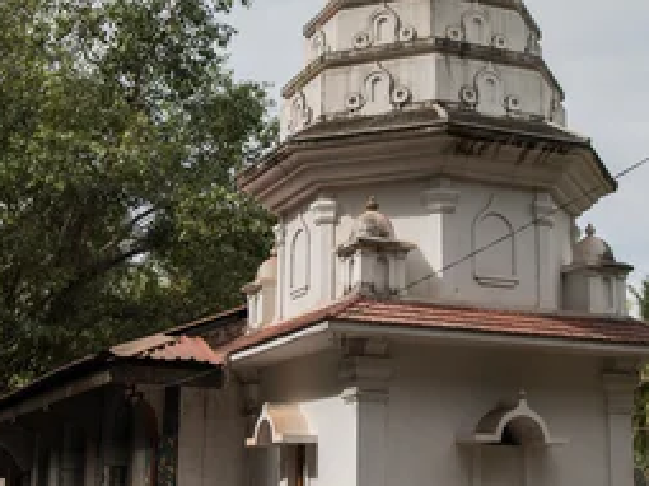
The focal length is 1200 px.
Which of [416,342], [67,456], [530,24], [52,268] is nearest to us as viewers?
[416,342]

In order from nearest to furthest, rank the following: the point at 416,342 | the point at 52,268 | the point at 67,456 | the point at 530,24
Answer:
the point at 416,342
the point at 530,24
the point at 67,456
the point at 52,268

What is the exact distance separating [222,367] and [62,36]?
541 inches

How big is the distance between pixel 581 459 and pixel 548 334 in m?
1.69

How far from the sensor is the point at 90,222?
1001 inches

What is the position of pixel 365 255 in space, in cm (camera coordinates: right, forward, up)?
(45, 1341, -14)

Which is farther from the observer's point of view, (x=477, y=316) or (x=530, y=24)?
(x=530, y=24)

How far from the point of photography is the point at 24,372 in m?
25.7

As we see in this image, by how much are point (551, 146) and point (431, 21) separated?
2.22 meters

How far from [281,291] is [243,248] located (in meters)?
8.74

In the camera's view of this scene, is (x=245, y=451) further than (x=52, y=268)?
No

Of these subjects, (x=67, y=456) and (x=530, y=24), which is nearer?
(x=530, y=24)

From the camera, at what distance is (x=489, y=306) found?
14.0m

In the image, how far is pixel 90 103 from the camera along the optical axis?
24698mm

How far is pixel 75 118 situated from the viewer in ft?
80.7

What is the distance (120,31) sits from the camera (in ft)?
88.6

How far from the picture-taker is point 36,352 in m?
25.2

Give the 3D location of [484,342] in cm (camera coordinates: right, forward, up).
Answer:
(172, 1295, -106)

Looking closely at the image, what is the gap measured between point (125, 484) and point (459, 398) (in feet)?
20.1

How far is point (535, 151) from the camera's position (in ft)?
46.5

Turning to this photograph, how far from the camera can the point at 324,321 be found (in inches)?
490

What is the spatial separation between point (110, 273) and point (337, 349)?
47.6 ft

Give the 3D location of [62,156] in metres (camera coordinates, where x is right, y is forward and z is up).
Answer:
(-5.00, 22.92, 1.65)
